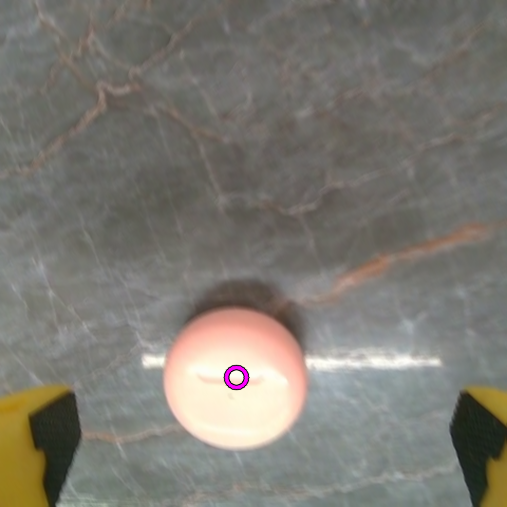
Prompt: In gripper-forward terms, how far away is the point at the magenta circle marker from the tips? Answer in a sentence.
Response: The forward offset of the point at the magenta circle marker from the gripper's fingertips along the tool axis is 32 mm.

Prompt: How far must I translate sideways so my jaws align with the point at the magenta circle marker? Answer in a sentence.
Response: For the fingers to line up with the point at the magenta circle marker, the hand should shift 9 mm to the left.

